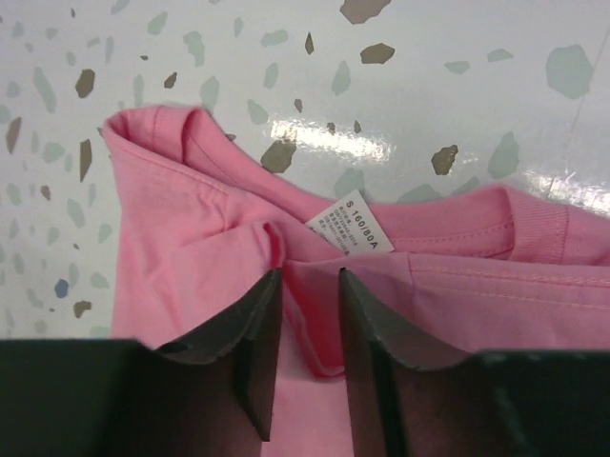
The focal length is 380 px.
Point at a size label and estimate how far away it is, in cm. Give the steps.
Position in the image: (348, 228)
Opposite edges: (335, 246), (375, 218)
Apparent size = sqrt((375 - 335)^2 + (246 - 218)^2) = 49 px
Physical size: about 2.2 cm
Distance from the camera = focal length * physical size / apparent size = 380 * 2.2 / 49 = 17.1 cm
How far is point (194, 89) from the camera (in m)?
0.190
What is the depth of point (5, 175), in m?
0.260
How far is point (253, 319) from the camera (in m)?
0.093
